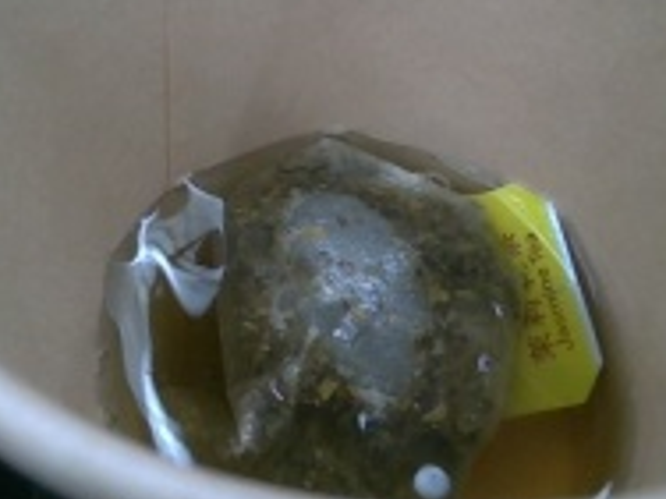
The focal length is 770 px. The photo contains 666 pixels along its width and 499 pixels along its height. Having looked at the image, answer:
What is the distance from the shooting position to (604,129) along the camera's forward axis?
0.110 metres

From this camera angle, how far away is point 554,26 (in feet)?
0.348

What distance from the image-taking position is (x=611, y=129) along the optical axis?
0.357 ft

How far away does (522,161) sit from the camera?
0.127 m

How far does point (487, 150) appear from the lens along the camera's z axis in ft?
0.432

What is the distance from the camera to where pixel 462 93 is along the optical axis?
126 mm

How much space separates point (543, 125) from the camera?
0.394 feet

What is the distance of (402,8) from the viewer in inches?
4.55

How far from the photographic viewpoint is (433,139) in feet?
0.448
